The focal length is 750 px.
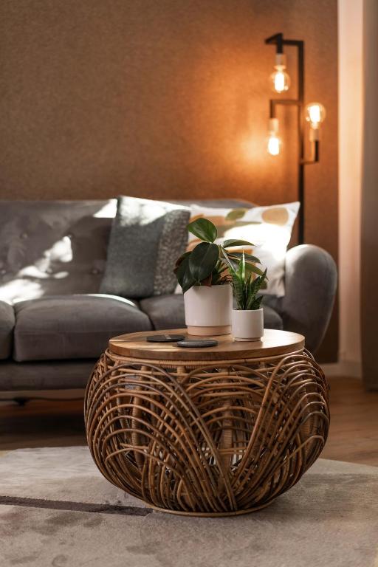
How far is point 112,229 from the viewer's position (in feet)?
11.5

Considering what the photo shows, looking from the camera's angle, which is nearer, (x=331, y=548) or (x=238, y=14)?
(x=331, y=548)

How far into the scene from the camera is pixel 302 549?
172 centimetres

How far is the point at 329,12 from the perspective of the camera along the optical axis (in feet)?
14.1

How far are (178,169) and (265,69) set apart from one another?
0.77m

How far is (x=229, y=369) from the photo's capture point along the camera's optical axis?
1.82 m

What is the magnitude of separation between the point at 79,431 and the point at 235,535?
1402 millimetres

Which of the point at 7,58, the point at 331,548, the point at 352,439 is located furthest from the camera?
the point at 7,58

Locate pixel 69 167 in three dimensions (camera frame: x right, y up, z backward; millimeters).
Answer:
(-625, 606, -3928)

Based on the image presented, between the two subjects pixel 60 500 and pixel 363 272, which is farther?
pixel 363 272

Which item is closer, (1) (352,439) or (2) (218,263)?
(2) (218,263)

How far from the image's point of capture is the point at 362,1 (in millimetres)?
4121

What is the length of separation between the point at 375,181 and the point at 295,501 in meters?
2.25

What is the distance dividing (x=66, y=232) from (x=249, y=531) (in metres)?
2.03

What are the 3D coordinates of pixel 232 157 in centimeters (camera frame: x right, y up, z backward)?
(25, 70, -421)

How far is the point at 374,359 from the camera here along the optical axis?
12.7 ft

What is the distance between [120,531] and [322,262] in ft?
5.19

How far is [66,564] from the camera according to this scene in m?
1.66

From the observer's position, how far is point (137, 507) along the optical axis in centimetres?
201

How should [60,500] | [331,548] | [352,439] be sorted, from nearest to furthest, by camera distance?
[331,548], [60,500], [352,439]

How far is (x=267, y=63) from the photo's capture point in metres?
4.25

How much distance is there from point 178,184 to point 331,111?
1008 mm

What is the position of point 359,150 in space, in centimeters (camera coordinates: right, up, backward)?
(96, 75, -425)
